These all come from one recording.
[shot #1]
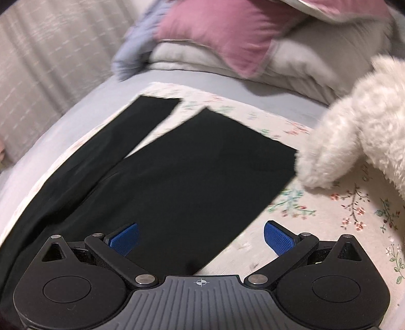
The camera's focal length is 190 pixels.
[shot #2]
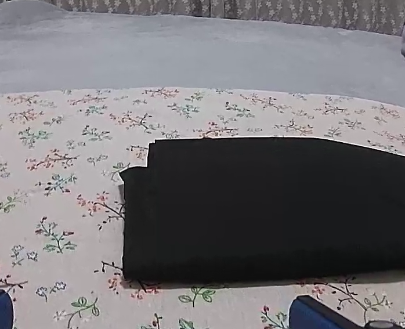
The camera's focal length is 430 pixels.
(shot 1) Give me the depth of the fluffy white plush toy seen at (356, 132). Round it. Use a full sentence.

Measured from the camera, the fluffy white plush toy seen at (356, 132) is 5 inches away.

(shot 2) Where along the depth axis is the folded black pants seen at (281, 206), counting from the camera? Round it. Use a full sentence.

The folded black pants seen at (281, 206) sits 14 inches from the camera.

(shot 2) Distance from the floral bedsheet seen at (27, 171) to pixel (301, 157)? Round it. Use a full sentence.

The vector from pixel (301, 157) to the floral bedsheet seen at (27, 171) has a length of 11 inches.

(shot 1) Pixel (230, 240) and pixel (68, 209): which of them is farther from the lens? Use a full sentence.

Of pixel (230, 240) and pixel (68, 209), the one with the larger depth is pixel (68, 209).

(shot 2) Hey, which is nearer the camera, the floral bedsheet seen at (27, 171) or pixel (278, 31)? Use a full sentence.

In the depth comparison of the floral bedsheet seen at (27, 171) and pixel (278, 31), the closer one is the floral bedsheet seen at (27, 171).

